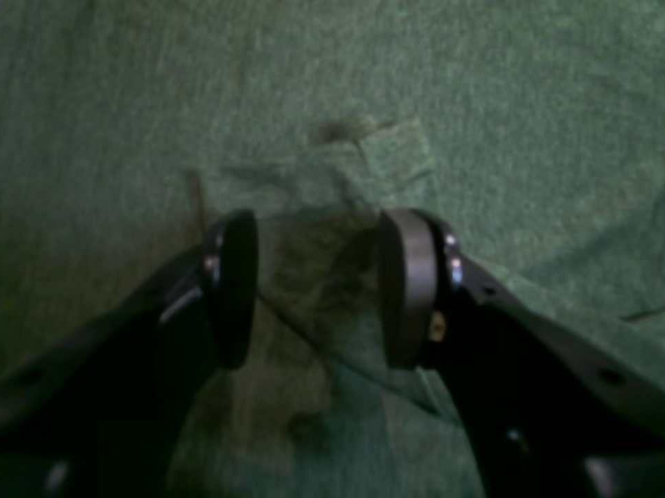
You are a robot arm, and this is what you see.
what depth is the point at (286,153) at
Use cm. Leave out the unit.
14.9
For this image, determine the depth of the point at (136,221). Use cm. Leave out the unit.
14.4
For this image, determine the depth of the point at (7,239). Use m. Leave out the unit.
0.139
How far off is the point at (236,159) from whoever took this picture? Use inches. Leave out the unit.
5.9
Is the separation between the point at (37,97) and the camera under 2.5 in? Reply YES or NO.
NO.
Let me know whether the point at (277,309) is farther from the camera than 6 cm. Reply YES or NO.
YES.
